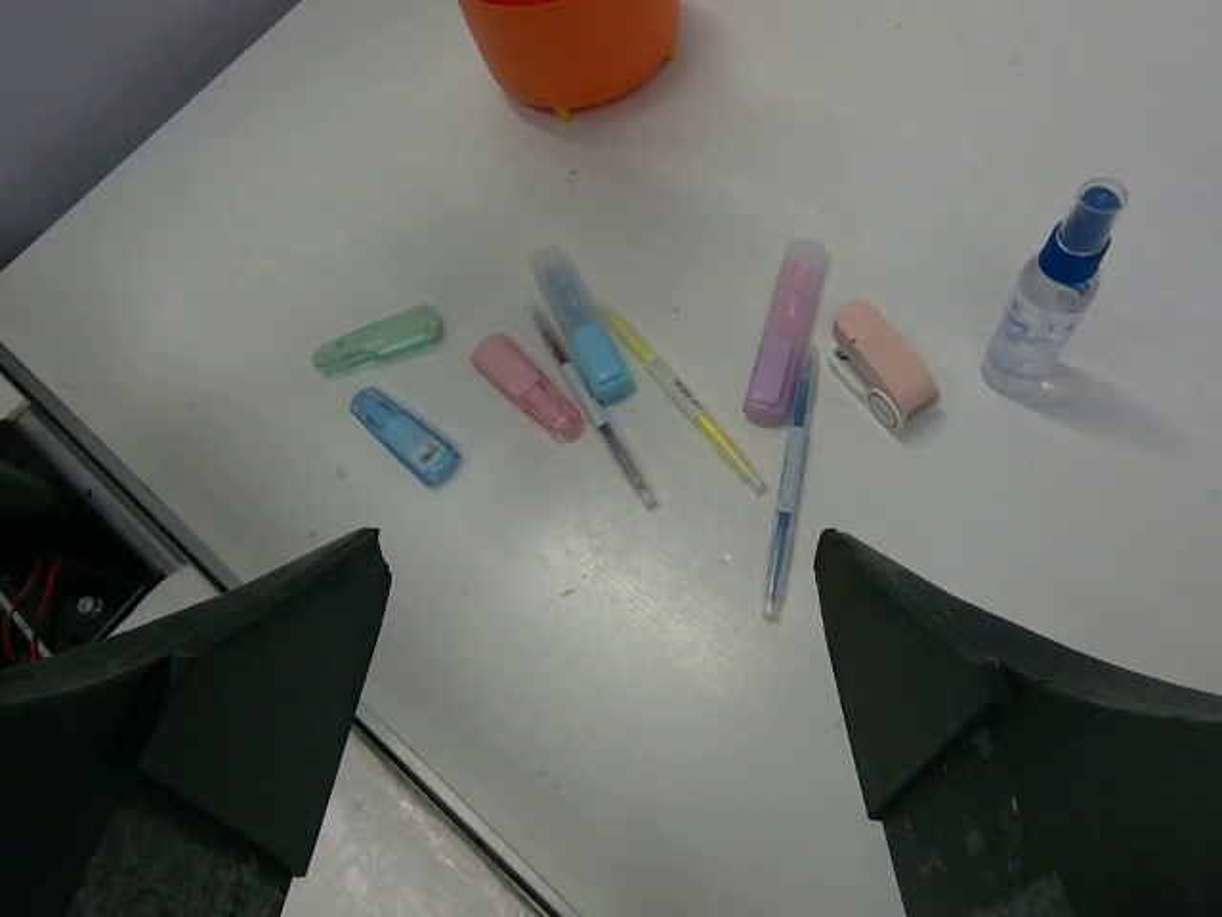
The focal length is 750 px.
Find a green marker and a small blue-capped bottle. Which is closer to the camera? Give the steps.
Green marker: pixel (379, 341), depth: about 47.3 cm
Small blue-capped bottle: pixel (1056, 287), depth: about 31.3 cm
Comparison: 31.3 < 47.3
Closer: small blue-capped bottle
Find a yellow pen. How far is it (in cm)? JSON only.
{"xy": [690, 402], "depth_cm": 41.8}
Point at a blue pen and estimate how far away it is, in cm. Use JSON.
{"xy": [785, 488], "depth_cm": 38.3}
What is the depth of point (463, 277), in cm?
49.4
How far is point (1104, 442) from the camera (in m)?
0.369
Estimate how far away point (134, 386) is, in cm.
51.1
